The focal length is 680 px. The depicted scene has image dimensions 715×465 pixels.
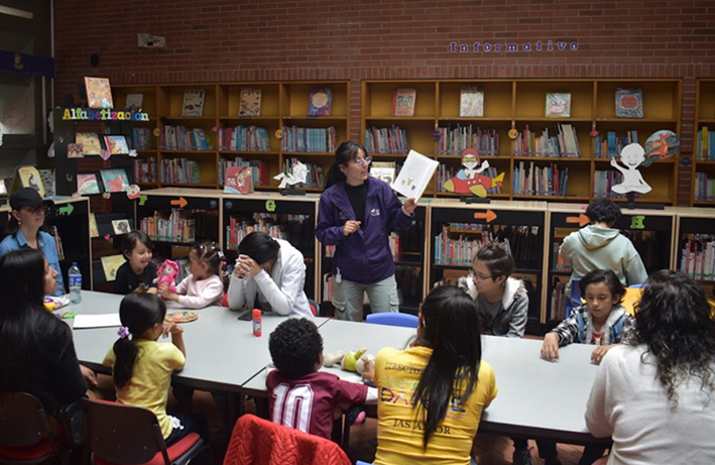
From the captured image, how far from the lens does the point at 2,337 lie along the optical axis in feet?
8.61

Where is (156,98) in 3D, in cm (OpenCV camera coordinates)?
(-236, -158, 795)

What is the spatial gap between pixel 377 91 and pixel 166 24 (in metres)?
2.61

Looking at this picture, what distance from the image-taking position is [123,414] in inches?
98.1

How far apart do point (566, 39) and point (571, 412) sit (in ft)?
16.7

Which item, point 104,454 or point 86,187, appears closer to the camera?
point 104,454

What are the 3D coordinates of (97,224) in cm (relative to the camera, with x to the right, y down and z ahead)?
(-234, -7, 606)

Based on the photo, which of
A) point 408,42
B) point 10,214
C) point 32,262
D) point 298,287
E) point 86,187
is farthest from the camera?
point 408,42

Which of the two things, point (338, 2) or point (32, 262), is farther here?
point (338, 2)

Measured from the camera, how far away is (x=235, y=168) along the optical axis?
20.6ft

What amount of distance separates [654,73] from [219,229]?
173 inches

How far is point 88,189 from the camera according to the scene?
5991mm

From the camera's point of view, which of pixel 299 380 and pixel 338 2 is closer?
pixel 299 380

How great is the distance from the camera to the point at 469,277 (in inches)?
146

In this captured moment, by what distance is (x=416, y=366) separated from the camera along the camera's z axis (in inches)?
92.4

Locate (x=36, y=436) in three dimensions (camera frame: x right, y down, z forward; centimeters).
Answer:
(-130, 82, 272)

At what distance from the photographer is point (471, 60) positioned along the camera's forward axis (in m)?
7.00

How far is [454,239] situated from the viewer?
612cm

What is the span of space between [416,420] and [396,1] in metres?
5.73

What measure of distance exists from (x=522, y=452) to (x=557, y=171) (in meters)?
4.12

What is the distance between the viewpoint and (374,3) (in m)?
7.19

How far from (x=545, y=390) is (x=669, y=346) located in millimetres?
700

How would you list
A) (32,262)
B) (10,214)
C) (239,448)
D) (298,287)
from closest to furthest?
(239,448) < (32,262) < (298,287) < (10,214)
